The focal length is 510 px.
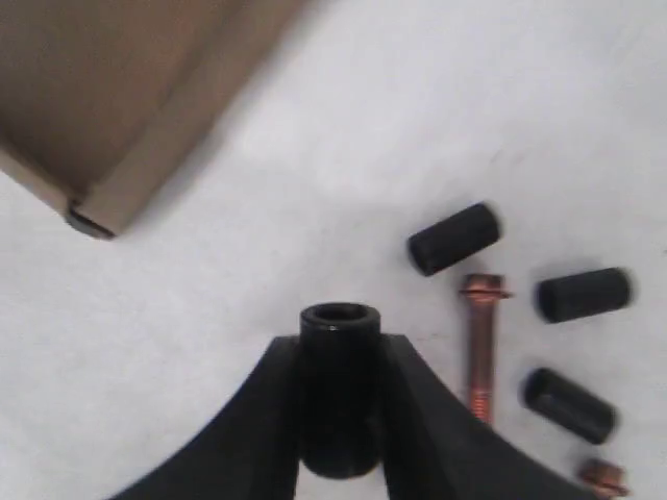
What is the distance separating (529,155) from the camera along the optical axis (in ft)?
0.742

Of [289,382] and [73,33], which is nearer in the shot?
[289,382]

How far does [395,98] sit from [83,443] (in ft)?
0.594

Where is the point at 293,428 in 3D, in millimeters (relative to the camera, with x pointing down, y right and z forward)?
(38, -8, 97)

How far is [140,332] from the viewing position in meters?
0.198

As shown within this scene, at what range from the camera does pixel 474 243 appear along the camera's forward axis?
0.206 meters

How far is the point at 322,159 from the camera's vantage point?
0.696 feet

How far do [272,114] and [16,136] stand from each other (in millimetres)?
95

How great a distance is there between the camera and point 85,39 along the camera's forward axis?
0.199 metres

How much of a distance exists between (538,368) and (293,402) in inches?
6.15

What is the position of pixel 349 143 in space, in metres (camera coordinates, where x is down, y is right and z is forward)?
(-0.035, 0.006, 0.214)

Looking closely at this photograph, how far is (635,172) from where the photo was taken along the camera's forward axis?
0.234 meters

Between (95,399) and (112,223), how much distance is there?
0.220 ft

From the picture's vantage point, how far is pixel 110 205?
17.8cm

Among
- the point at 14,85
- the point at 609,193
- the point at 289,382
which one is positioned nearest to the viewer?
the point at 289,382

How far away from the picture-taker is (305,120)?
21.2 cm

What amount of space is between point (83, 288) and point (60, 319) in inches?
0.55

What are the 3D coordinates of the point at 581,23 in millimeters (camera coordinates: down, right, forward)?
(-91, 110, 231)

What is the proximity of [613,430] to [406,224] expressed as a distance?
11.5 cm

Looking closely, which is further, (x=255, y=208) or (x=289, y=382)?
(x=255, y=208)

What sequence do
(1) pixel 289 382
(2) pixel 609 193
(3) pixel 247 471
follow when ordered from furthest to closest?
1. (2) pixel 609 193
2. (1) pixel 289 382
3. (3) pixel 247 471

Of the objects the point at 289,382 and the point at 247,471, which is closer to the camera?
the point at 247,471

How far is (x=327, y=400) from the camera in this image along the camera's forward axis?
0.343ft
